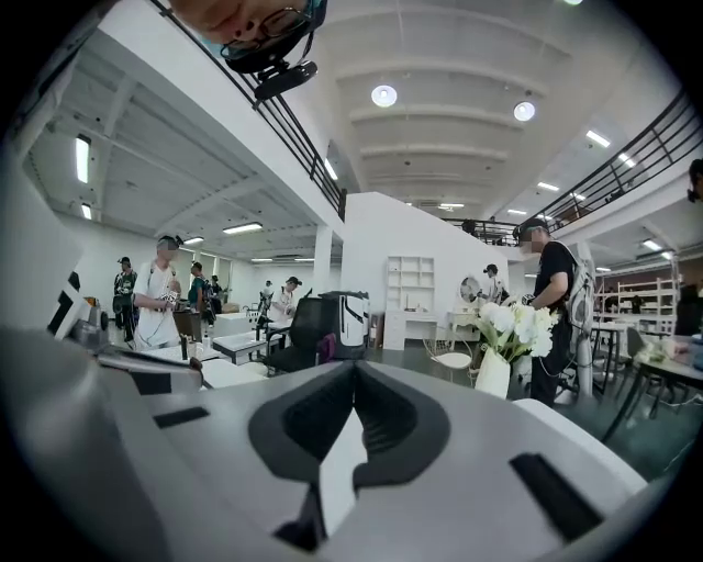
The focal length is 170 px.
**Question:** Need depth of pixel <389, 333> from the camera. (in m) Tell me briefly.
**Answer:** 3.21m.

**Question:** Estimate the camera's range to pixel <405, 357>. (in m) Answer in a sentence.
**Answer:** I'd estimate 2.80m.

**Question:** what is distance of pixel <486, 195> to the camera
(in m) Answer in a sentence.
**Answer:** The depth is 6.83m.

**Question:** How far away from the viewer does pixel <472, 344> sit, in m? Answer in a sentence.
**Answer:** The depth is 3.28m.

**Question:** What's the range from the camera to pixel <279, 367>, in m? Answer in a sentence.
**Answer:** Its depth is about 1.21m.

**Question:** For this image, determine the depth of pixel <427, 198>. (in m) Tell me briefly.
**Answer:** Looks like 8.06m.

**Question:** What is the direct line distance between pixel <486, 195> and pixel <460, 327>, in m? Answer in a sentence.
**Answer:** I'd say 7.98m.

**Question:** Report the depth value at pixel <460, 327>. (in m) Tell me briefly.
**Answer:** 3.40m.

